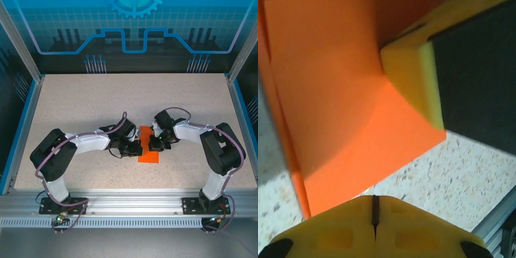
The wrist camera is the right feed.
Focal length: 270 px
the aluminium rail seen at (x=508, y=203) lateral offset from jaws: Right: 14.1 centimeters.
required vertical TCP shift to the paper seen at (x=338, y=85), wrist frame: Up: 3.4 centimeters.
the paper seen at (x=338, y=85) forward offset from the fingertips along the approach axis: 3.4 centimeters.
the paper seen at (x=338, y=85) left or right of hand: Left.
